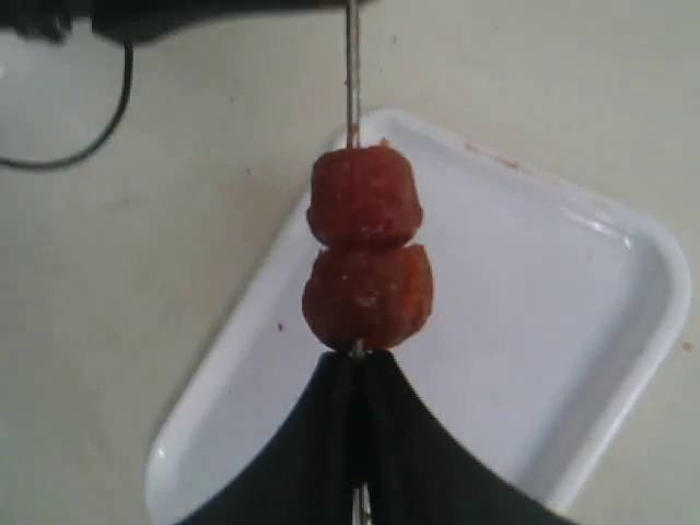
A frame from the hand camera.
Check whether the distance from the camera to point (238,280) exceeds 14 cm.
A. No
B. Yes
B.
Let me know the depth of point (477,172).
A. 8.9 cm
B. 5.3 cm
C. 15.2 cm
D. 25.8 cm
D.
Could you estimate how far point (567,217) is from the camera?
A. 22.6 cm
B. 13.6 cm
A.
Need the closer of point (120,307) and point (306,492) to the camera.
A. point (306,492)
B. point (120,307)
A.
